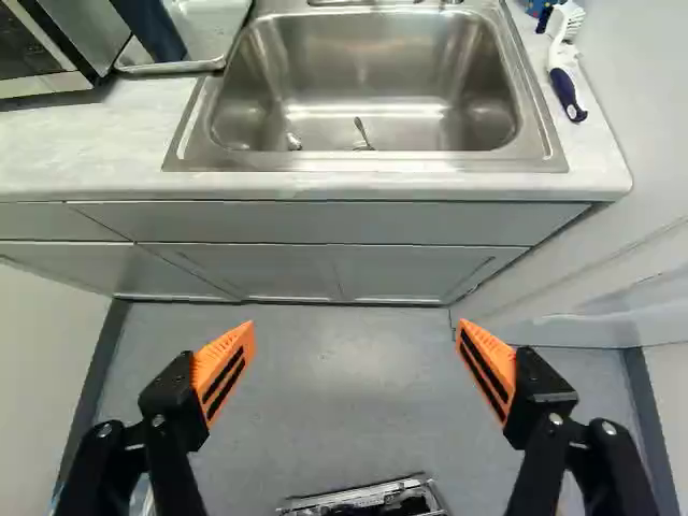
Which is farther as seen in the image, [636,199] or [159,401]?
[636,199]

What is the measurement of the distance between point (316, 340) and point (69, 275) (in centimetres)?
87.8

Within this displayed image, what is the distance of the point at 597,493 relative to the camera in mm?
90

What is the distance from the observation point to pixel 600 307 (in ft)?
1.46

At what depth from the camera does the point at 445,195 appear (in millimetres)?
389

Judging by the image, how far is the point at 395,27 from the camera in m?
0.56

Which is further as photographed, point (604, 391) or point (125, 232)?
point (604, 391)

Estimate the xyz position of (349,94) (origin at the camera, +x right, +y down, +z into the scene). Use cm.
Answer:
(-1.0, -46.7, 68.2)

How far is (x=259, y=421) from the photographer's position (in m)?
0.99

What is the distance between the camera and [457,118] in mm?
636

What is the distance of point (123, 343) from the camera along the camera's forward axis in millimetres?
1098

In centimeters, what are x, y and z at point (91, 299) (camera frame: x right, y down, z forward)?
(-108.0, 12.6, 104.0)

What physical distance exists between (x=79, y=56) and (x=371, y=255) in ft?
2.06

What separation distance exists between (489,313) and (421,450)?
0.60 metres

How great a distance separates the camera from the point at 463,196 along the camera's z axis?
0.39m

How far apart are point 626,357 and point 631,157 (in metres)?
1.14

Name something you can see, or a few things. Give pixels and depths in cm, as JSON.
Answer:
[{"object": "dark cup", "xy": [156, 32], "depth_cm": 43.5}, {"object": "small spoon-like utensil", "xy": [363, 133], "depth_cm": 68.2}, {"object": "tray", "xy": [211, 24], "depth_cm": 54.0}, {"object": "counter", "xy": [87, 151], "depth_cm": 42.1}, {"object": "sink", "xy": [377, 63], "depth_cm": 61.8}]

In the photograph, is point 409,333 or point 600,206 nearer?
point 600,206
